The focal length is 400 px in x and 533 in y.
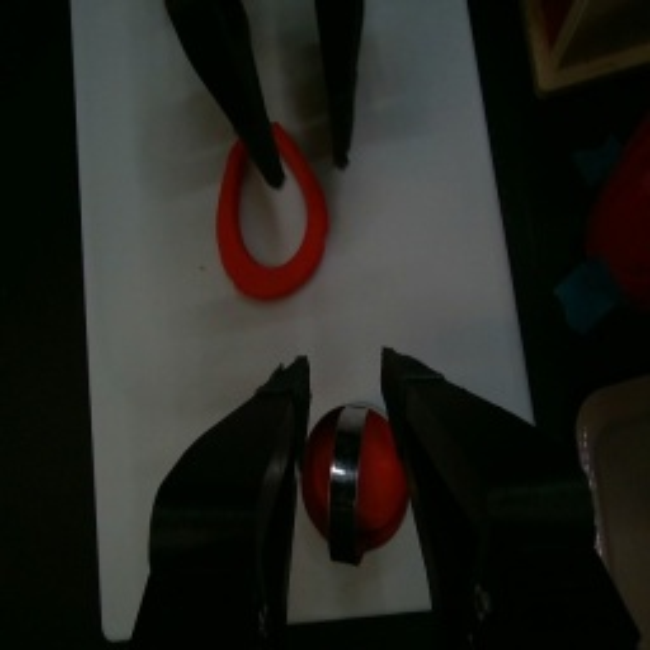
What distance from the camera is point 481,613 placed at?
0.246 ft

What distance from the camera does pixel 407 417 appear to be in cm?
11.5

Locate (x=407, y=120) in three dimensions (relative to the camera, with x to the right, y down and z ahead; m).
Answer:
(0.047, -0.086, 0.220)

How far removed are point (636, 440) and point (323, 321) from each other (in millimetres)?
149

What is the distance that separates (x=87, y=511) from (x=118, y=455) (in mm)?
32

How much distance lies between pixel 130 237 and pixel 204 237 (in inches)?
2.02

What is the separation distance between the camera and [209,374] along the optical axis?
0.734 feet

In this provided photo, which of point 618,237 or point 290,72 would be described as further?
point 290,72

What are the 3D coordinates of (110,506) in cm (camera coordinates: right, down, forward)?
(-12.3, 7.9, 22.9)

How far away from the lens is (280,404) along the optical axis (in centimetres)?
10.5

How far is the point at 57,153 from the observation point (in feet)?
0.882

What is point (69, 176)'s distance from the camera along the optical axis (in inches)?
10.41

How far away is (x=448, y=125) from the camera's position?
214mm

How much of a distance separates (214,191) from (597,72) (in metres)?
0.201

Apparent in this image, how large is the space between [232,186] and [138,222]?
0.225ft

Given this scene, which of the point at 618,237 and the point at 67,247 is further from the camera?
the point at 67,247

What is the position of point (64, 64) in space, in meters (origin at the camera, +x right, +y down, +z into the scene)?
(-0.182, -0.138, 0.278)

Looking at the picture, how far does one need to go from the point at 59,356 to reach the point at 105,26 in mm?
173

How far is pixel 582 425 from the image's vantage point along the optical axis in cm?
17.3

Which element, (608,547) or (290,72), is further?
(290,72)

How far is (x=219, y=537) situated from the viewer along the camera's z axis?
0.230 feet
